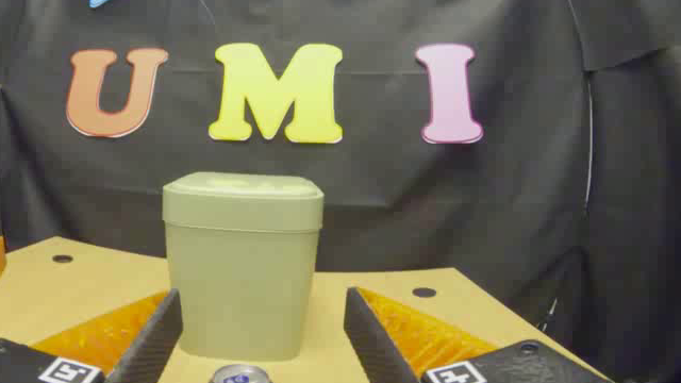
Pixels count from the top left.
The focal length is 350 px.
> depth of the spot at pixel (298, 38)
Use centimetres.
I'd estimate 83.4 centimetres.
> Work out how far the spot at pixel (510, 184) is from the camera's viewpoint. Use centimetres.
Somewhere near 87.5 centimetres.
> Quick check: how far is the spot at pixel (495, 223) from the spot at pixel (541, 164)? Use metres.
Best guess: 0.234 metres.
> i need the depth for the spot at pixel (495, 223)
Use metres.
That's 0.897 metres.
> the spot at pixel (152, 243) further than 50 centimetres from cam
Yes.
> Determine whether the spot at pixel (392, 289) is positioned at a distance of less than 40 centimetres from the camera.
No.
